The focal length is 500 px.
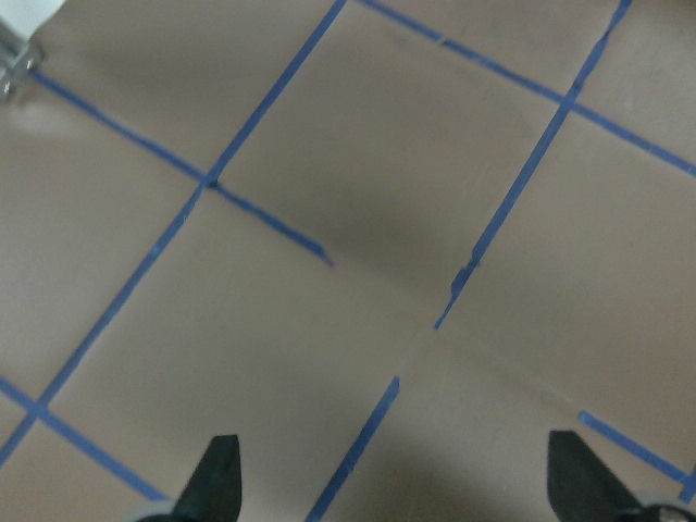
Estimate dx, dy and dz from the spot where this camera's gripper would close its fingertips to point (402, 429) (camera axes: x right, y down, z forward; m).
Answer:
(0.030, 0.077, 0.249)

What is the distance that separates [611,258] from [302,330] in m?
0.274

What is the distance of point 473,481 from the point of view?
40.1 cm

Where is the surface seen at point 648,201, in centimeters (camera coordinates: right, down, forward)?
(26.4, -5.4, 44.7)

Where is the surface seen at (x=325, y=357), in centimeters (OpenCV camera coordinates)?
(-2.1, 7.9, 42.2)

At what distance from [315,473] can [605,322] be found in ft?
0.889

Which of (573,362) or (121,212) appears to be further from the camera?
(121,212)

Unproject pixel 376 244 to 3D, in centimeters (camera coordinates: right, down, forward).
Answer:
(2.3, -1.7, 44.2)

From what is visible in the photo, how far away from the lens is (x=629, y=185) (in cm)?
45.1

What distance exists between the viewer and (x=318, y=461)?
0.405m

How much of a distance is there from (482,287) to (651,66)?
272mm

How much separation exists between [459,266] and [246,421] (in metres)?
0.220

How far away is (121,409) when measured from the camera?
0.415 metres

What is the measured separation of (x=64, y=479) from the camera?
40.4 cm

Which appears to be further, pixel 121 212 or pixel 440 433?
pixel 121 212

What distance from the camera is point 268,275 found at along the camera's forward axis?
0.437m

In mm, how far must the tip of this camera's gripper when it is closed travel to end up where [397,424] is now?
262

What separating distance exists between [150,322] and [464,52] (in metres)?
0.379

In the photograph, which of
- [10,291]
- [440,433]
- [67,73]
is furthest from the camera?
[67,73]

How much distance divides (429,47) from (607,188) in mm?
211

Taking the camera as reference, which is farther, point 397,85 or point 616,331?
point 397,85

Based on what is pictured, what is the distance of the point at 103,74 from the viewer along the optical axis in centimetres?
48.1

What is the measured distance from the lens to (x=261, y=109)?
1.547ft

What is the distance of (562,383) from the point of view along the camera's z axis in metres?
0.416

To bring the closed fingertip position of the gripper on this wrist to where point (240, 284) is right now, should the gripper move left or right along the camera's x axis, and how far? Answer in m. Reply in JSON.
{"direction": "left", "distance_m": 0.108}

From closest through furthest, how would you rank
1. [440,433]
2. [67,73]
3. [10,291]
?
[440,433], [10,291], [67,73]

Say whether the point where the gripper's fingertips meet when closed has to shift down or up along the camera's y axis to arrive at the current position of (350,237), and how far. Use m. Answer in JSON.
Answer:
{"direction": "up", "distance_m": 0.080}
